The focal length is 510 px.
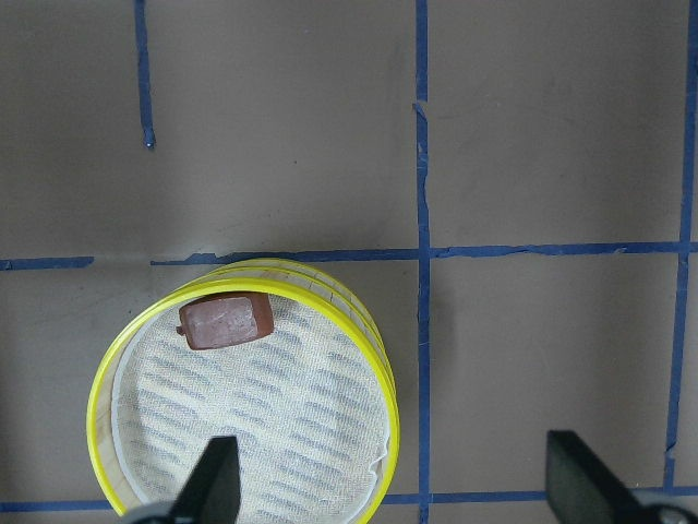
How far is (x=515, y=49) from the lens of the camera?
435 millimetres

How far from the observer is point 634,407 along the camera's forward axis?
47.5 cm

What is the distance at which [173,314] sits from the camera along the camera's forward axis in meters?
0.372

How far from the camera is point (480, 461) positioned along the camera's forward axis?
48.2 cm

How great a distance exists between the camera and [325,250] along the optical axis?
0.458 m

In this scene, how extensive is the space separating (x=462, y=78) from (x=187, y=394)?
345mm

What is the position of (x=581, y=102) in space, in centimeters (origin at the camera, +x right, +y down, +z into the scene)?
(20.0, -13.9, 44.0)

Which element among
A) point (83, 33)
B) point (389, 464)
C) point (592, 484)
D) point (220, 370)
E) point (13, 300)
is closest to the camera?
point (592, 484)

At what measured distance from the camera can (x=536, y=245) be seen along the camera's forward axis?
1.495ft

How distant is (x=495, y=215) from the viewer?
1.485 feet

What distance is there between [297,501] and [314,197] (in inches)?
9.90

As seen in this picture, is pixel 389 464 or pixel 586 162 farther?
pixel 586 162

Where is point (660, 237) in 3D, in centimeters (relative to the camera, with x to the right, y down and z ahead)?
(27.7, -2.2, 45.4)

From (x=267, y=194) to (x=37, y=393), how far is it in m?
0.289

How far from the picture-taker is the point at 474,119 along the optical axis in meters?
0.442

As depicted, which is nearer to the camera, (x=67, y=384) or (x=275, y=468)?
(x=275, y=468)

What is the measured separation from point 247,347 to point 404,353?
6.12 inches

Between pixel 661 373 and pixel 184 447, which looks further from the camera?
pixel 661 373

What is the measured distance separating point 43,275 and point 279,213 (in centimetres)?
22.5

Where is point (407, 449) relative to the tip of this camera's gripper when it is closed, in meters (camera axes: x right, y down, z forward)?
(0.041, 0.120, 0.321)

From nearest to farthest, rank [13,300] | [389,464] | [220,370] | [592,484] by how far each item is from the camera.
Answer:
[592,484] < [389,464] < [220,370] < [13,300]

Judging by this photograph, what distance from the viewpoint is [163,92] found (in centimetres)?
44.1

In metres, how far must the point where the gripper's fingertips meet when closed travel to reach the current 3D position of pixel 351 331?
0.182

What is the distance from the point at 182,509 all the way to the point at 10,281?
44.9 centimetres

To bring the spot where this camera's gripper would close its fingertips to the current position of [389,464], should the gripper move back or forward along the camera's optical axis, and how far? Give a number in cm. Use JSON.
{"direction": "forward", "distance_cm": 19.2}

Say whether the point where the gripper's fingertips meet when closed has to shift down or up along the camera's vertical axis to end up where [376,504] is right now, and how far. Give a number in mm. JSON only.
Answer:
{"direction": "down", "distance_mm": 115}

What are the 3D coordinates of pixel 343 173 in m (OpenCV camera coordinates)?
(-0.007, -0.079, 0.449)
